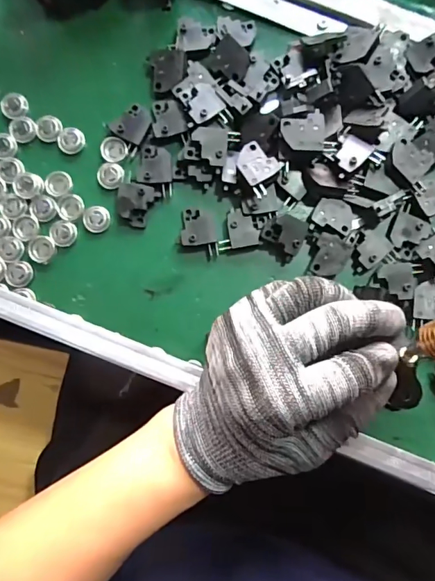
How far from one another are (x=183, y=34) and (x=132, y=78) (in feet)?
0.155

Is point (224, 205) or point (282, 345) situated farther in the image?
point (224, 205)

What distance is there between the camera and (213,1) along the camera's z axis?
318mm

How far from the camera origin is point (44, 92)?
313mm

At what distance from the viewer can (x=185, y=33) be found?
308 millimetres

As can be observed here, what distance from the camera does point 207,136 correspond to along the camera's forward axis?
291 mm

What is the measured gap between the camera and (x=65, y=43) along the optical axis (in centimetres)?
31.7

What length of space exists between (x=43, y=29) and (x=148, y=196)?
0.148 m

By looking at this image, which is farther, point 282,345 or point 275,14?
point 275,14

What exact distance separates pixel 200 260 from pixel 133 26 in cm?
17.9

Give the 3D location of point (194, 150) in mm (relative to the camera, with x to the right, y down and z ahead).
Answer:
(-15, -94, 295)

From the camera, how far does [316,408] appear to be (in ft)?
0.643

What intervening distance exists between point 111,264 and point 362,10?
0.254 m

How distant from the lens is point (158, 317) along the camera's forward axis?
11.85 inches

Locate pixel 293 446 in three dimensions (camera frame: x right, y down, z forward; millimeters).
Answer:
(38, 77, 217)

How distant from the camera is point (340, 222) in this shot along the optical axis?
0.976ft

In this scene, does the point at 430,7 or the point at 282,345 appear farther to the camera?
the point at 430,7

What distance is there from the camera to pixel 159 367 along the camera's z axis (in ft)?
0.956

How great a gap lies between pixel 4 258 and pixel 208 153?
0.512 ft

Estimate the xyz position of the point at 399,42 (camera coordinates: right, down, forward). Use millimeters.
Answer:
(126, -171, 304)

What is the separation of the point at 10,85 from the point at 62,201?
0.092 meters
